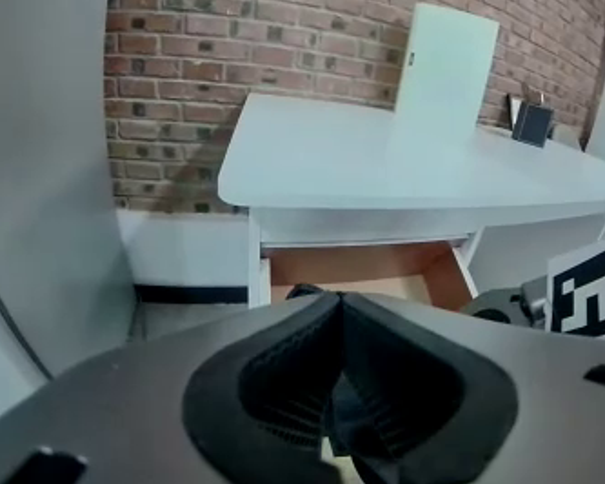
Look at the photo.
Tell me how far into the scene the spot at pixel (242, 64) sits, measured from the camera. Its depth is about 62.4cm.
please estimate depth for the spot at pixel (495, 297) The spot at pixel (495, 297) sits about 22.1cm away.
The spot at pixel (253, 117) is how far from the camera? Around 40.5cm.
